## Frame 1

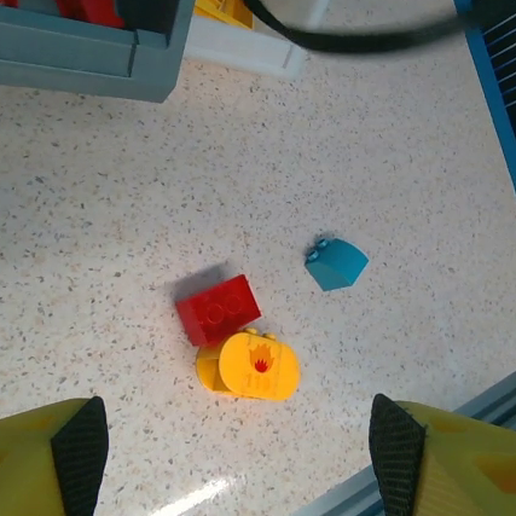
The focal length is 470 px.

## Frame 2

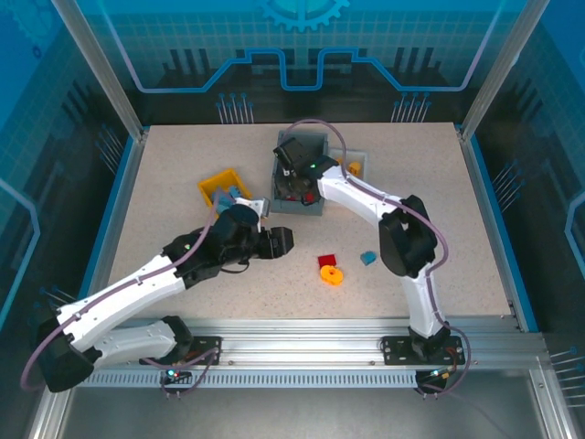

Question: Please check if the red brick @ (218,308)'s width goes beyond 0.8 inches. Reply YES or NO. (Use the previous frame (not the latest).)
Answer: YES

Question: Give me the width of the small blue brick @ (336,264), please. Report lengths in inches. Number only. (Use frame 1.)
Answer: 1.7

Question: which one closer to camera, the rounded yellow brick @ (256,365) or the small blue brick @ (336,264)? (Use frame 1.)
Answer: rounded yellow brick

